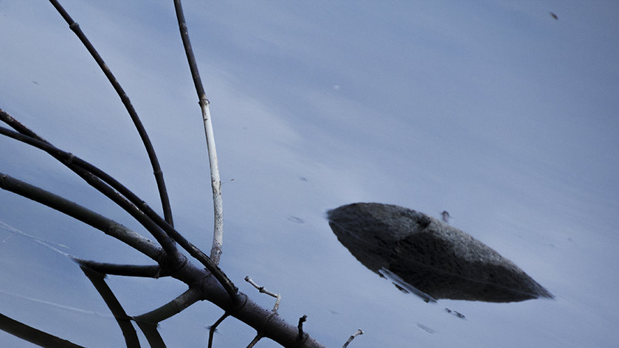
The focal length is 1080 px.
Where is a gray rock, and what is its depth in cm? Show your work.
Position in the image: (429, 253)
Endpoints: (326, 215), (551, 296)
Span in the image = √((551 − 326)² + (296 − 215)²) = 239 px
Physical span ≈ 28.0 cm
Distance = focal length × physical span ÷ span in the image = 1080 × 28.0 ÷ 239 = 126.5 cm
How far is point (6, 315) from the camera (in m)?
0.897
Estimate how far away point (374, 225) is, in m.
1.279
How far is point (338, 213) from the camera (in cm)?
129.0
